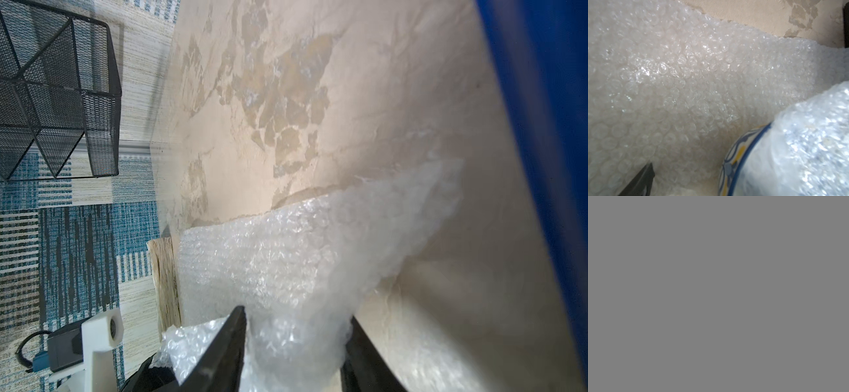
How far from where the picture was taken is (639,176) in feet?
0.237

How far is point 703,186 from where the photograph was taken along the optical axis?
11.1 cm

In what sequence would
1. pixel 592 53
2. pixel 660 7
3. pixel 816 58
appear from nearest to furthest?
1. pixel 592 53
2. pixel 660 7
3. pixel 816 58

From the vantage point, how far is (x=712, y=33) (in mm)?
115

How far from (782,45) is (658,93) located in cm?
14.9

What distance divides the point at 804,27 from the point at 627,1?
0.205 meters

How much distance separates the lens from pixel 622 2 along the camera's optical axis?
0.079 meters

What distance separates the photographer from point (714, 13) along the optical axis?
0.384ft

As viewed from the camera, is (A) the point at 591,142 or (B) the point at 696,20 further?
(B) the point at 696,20

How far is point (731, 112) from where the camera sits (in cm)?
12.4

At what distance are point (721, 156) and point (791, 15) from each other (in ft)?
0.585

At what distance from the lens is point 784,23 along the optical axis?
16.1cm

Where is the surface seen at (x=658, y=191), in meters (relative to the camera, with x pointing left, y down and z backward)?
(0.048, 0.069, -0.094)

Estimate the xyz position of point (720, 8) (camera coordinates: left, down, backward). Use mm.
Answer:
(-1, -83, -120)

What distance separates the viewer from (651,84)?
3.53 inches

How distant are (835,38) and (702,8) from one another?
0.206 m

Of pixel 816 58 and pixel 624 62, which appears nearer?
pixel 624 62

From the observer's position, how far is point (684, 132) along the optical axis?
103mm

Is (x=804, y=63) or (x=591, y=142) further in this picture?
(x=804, y=63)

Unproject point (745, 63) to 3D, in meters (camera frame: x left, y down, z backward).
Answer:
(-0.027, -0.034, -0.133)

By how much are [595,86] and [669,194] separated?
0.316ft

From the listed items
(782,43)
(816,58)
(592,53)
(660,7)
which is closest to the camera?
(592,53)

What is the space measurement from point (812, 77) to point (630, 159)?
0.220 metres
